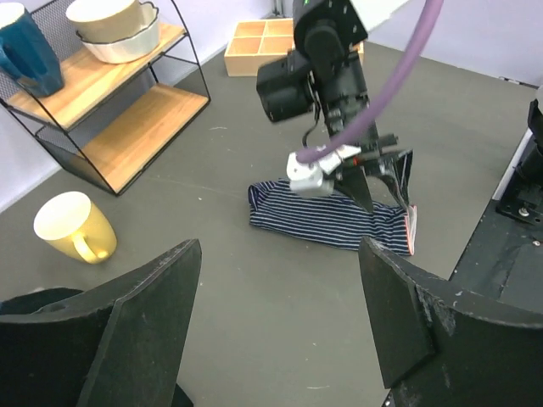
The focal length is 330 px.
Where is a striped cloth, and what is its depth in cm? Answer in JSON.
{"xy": [333, 220], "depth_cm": 51.8}
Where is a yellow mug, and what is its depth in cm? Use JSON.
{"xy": [69, 222], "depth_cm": 46.5}
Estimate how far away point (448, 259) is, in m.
0.476
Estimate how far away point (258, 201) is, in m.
0.547
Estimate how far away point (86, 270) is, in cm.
52.7
